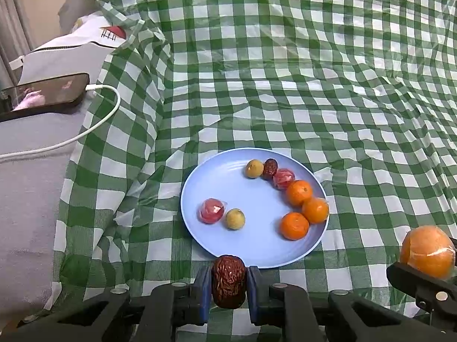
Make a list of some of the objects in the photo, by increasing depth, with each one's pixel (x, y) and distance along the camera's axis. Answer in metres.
- small yellow-brown fruit: [235, 218]; 0.349 m
- light blue plate: [260, 243]; 0.350 m
- small yellow-brown fruit: [254, 168]; 0.405 m

